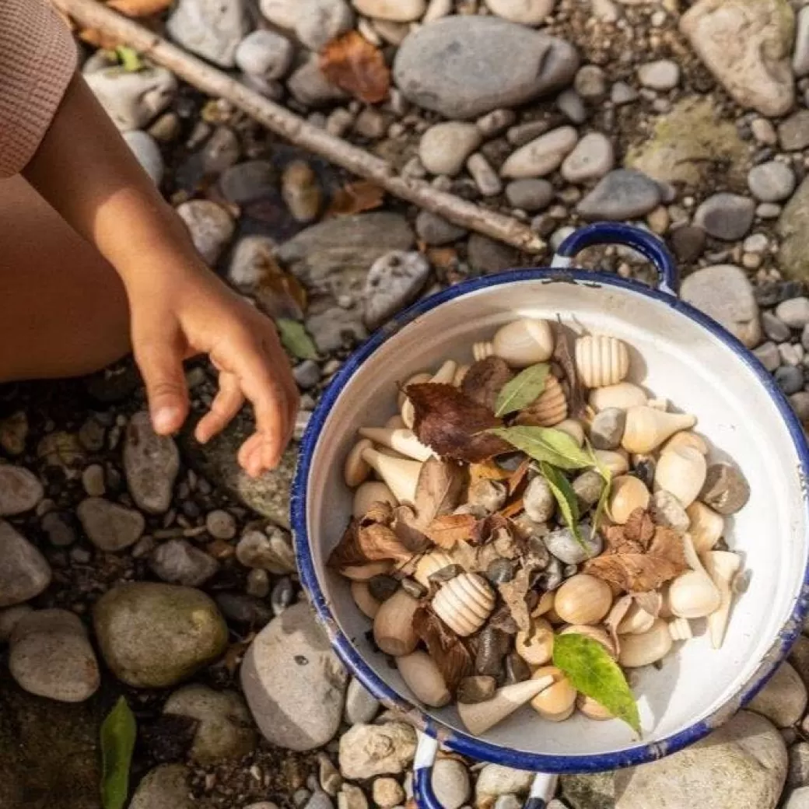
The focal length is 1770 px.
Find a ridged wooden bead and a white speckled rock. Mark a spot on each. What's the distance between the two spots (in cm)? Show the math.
Ridged wooden bead: pixel (464, 604), depth ≈ 86.6 cm
White speckled rock: pixel (295, 682), depth ≈ 97.7 cm
Gap in the image plane ≈ 10.6 cm
Depth gap = 97.7 - 86.6 = 11.1 cm
Straight-line distance = √(gap in the image plane² + depth gap²) = √(10.6² + 11.1²) = 15.3 cm
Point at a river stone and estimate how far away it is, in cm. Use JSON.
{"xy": [481, 65], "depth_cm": 108.7}
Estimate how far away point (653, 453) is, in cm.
92.0
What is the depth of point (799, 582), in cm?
83.8
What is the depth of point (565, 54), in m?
1.09
